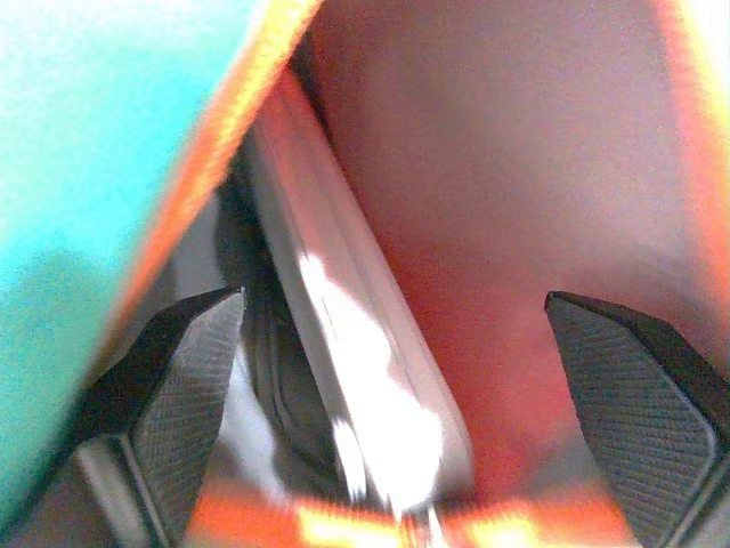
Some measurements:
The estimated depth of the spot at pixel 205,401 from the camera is 0.081 meters.
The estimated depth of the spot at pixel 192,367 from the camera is 0.074 meters.
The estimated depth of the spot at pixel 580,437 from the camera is 0.098 meters.
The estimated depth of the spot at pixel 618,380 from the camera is 0.078 meters.
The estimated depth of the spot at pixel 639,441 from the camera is 0.072 meters.
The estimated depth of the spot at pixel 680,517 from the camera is 0.063 meters.
